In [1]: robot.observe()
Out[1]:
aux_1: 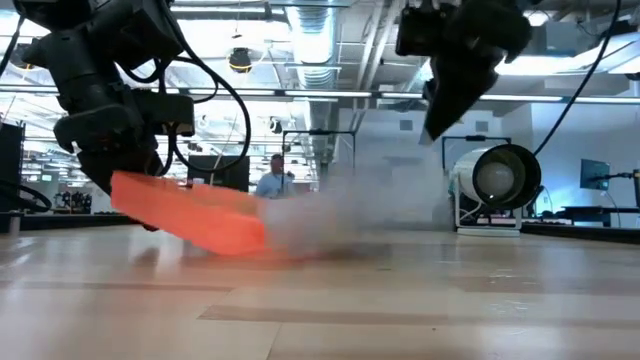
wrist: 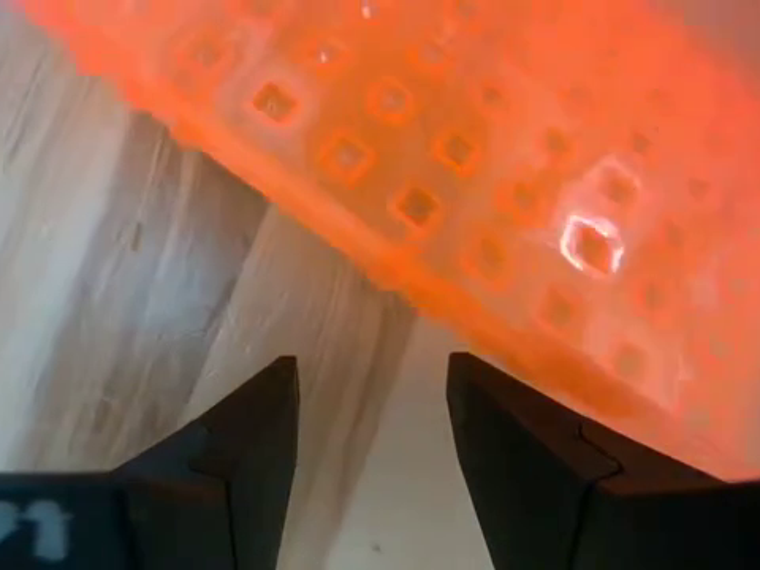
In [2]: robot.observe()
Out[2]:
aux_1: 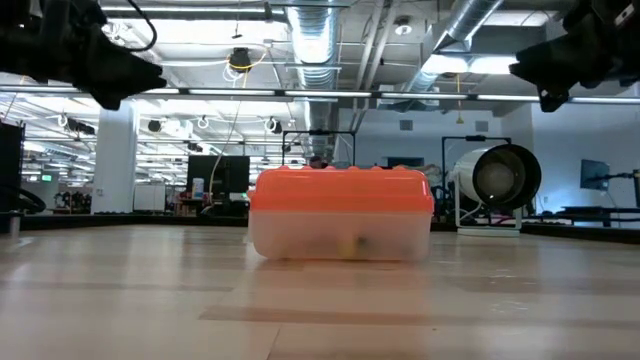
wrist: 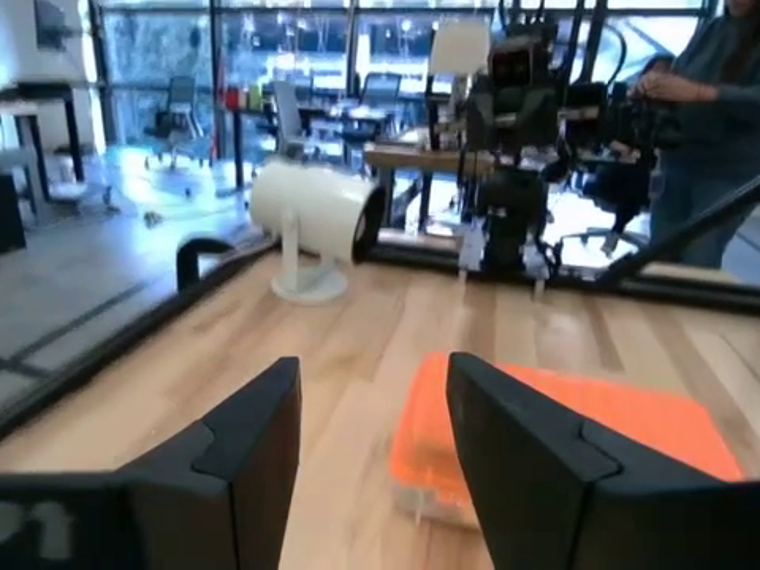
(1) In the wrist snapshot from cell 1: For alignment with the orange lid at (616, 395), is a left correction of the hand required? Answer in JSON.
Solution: {"value": false}
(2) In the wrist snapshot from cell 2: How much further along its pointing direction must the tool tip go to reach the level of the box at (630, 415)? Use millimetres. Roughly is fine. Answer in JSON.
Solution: {"value_mm": 205}
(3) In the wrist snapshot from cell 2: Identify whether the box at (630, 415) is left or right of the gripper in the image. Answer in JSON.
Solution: {"value": "right"}
